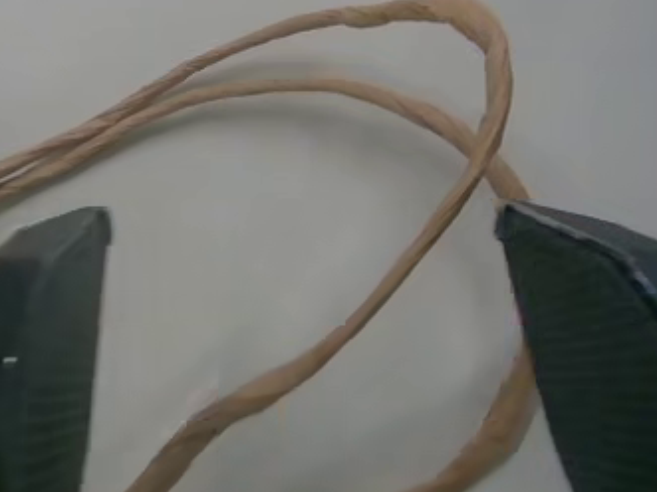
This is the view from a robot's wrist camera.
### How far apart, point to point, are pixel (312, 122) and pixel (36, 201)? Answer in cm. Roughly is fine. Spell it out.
Six centimetres

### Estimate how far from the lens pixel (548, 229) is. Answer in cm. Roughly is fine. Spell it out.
Nine centimetres

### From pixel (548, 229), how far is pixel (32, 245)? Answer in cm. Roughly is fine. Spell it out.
Six centimetres

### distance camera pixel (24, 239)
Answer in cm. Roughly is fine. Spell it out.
Eight centimetres

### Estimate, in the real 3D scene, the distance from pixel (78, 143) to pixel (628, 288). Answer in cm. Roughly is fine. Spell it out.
Twelve centimetres

